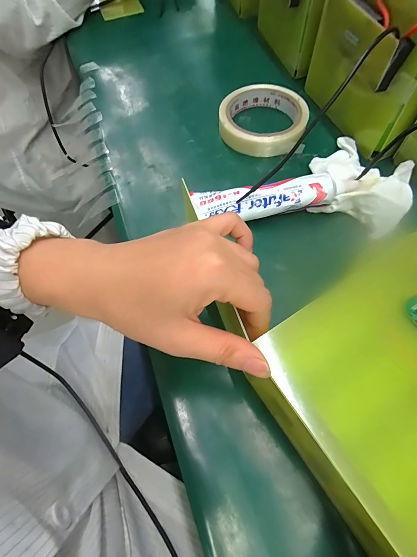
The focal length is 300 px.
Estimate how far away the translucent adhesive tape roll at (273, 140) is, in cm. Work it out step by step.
Endpoints: (218, 119), (309, 119)
Actual size ≈ 10.6 cm
Size in pixels = 309 - 218 = 91 px
Distance = focal length * actual size / size in pixels = 300 * 10.6 / 91 = 34.9 cm
